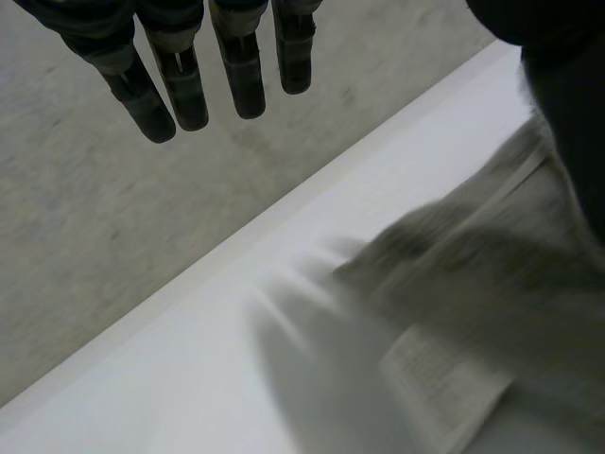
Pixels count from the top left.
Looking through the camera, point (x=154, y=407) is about 21.2 cm away.
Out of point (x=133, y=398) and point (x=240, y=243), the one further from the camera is point (x=240, y=243).
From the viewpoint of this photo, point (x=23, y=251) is 48.9 cm away.
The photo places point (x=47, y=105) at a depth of 48.2 cm.
